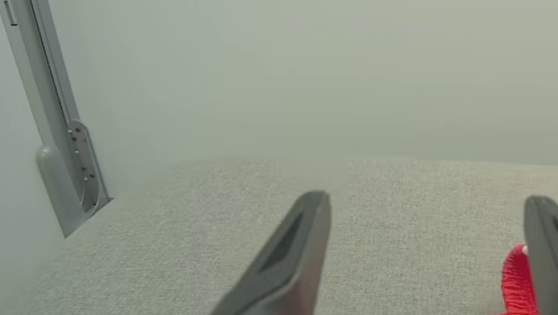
Query: Where along the depth axis is the spot at 264,9, counting from the camera in centimeters? No need to be exact.
Result: The distance between the lens and the spot at 264,9 is 82 centimeters.
Query: Quick one: depth of the spot at 235,131 in centimeters? No need to be exact.
Result: The camera sees the spot at 235,131 at a depth of 93 centimeters.
Query: how far away is the spot at 235,131 from the spot at 442,59
Measure in centimeters. No need to be exact.
Result: Going straight from the spot at 442,59 to the spot at 235,131 covers 39 centimeters.
Query: distance camera the spot at 429,96
Measure in centimeters. No need to be exact.
Result: Looking through the camera, the spot at 429,96 is about 79 centimeters away.
Query: What distance separates the spot at 429,96 from the spot at 264,9 in centimeters? No need to be exact.
Result: The distance from the spot at 429,96 to the spot at 264,9 is 30 centimeters.
Query: Distance, the spot at 218,116 to the spot at 543,87 in centimeters? No need to be exact.
Result: The spot at 543,87 lies at a distance from the spot at 218,116 of about 57 centimeters.
